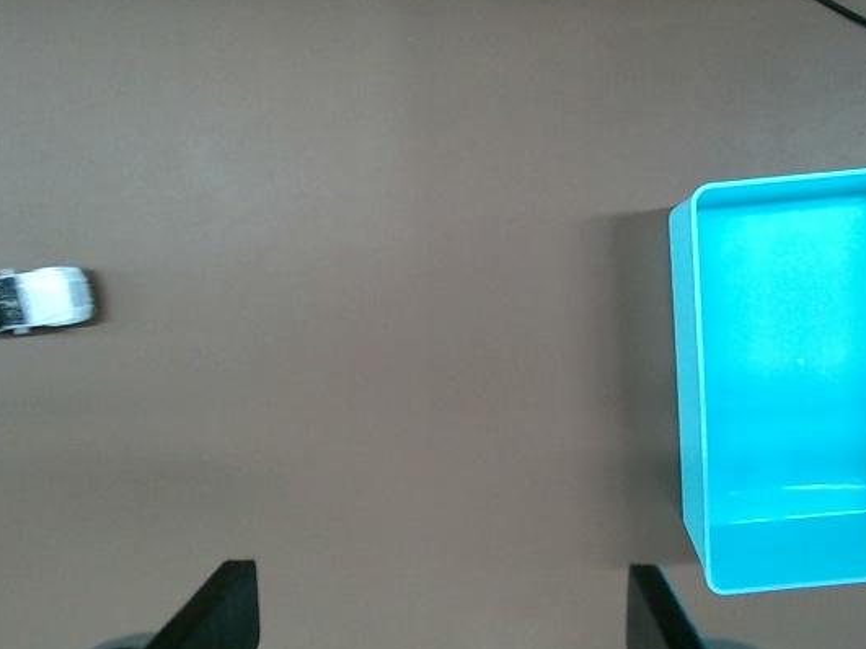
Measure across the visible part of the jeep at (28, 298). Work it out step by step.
Physical size ≈ 5.0 cm
Endpoints: (25, 271), (32, 330)
Size in pixels = √((32 - 25)² + (330 - 271)²) = 59 px
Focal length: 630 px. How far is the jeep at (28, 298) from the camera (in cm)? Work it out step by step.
Distance = focal length · physical size / size in pixels = 630 · 5.0 / 59 = 53.4 cm
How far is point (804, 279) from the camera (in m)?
0.542
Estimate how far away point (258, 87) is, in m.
0.533
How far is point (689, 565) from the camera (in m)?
0.579
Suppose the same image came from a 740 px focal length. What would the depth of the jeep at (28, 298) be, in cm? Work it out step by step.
Distance = focal length · physical size / size in pixels = 740 · 5.0 / 59 = 62.7 cm
